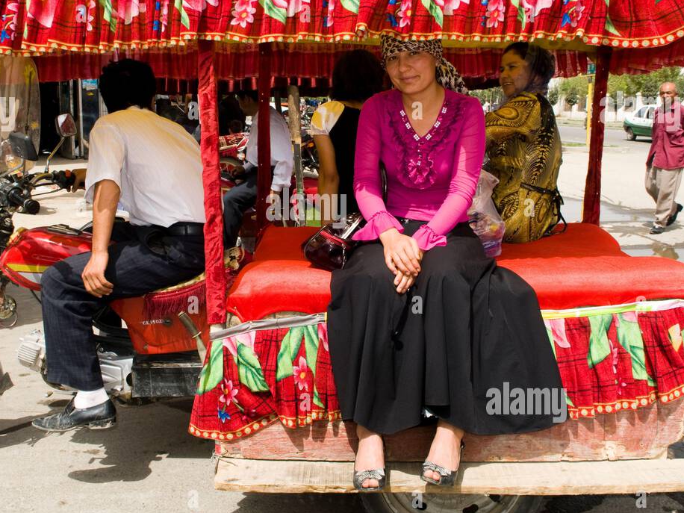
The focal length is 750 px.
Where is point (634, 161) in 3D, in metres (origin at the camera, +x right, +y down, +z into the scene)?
(7.80, -2.54, 20.34)

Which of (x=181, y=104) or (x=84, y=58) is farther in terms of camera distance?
(x=181, y=104)

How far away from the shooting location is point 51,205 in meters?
11.4

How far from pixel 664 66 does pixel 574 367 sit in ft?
6.57

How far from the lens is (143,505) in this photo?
329 centimetres

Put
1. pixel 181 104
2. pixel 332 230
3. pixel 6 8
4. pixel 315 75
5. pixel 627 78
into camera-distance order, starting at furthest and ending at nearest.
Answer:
pixel 627 78
pixel 181 104
pixel 315 75
pixel 332 230
pixel 6 8

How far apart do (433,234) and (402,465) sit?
89 centimetres

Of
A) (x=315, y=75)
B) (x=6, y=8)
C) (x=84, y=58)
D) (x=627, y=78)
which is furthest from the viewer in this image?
(x=627, y=78)

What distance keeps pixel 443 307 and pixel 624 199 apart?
1157 centimetres

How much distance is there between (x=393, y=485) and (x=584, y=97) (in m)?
51.6

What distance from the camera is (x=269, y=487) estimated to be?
2696 millimetres

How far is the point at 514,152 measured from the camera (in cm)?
372

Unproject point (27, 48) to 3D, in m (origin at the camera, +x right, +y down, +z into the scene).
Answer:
(-1.18, -0.78, 2.73)

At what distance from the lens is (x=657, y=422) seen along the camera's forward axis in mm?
2978

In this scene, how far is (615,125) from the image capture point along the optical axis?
39.8m

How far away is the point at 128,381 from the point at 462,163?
5.90 feet

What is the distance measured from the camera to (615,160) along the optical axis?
20494 millimetres

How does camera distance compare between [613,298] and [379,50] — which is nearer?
[613,298]

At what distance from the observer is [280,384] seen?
284 cm

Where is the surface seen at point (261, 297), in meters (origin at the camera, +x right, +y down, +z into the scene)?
(-0.31, 0.16, 2.89)

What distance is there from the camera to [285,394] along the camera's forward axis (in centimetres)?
284

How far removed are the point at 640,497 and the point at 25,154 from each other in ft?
10.2
